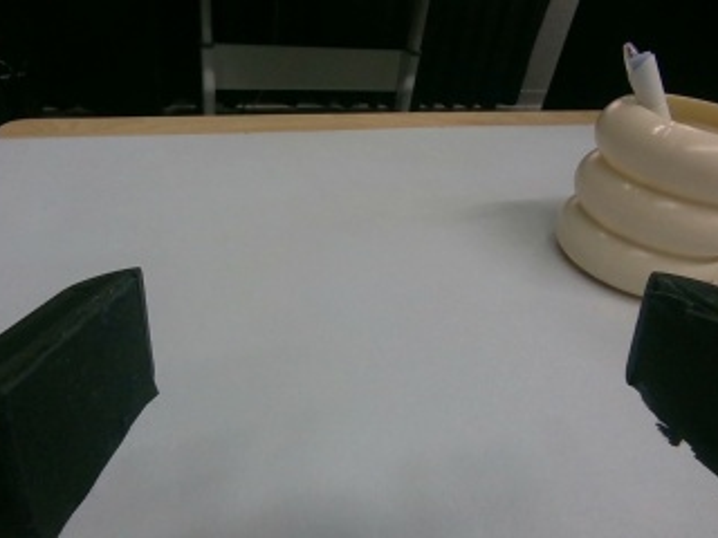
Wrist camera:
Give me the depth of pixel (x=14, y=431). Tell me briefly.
Approximately 5.1cm.
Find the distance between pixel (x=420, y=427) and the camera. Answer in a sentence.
It's 20.0cm away.
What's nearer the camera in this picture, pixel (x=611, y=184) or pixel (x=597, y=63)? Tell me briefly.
Pixel (x=611, y=184), by the look of it.
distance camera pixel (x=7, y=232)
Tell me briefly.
Somewhere near 26.5cm.
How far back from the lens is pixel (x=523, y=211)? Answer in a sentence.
That's 37.0cm.
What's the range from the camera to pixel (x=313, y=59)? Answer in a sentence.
It's roughly 174.1cm from the lens.
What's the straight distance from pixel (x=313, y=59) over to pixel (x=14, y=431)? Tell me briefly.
Approximately 186.4cm.
